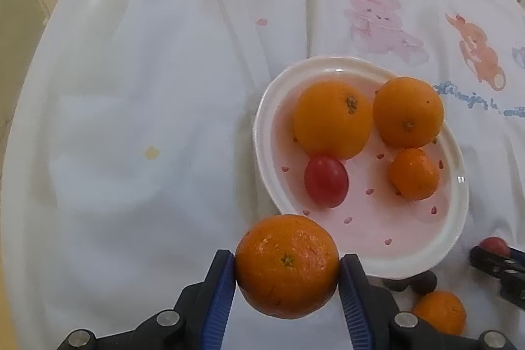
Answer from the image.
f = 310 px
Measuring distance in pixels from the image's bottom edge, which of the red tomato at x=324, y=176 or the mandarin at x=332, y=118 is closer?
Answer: the red tomato
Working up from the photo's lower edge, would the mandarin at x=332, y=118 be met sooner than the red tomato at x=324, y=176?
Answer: no
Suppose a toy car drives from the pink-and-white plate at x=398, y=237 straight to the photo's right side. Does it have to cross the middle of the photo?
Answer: no
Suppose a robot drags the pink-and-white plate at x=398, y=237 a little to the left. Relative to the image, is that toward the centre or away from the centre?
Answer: toward the centre
